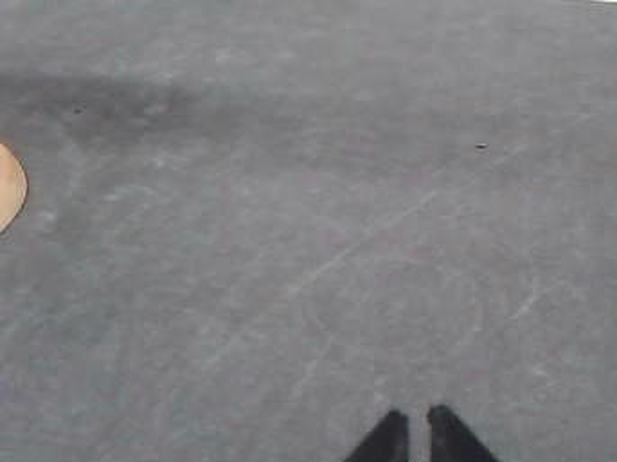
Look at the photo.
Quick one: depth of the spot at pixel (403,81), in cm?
52.3cm.
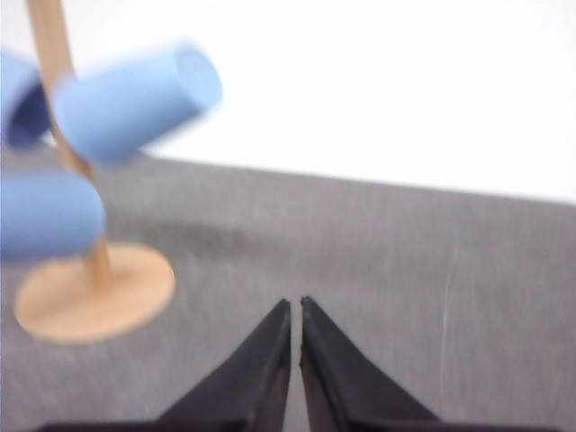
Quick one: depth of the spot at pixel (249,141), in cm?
76.7cm.
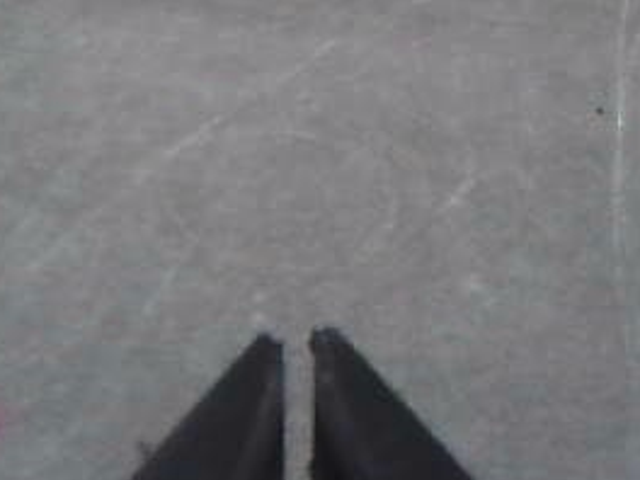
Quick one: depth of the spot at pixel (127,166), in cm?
33.5cm.
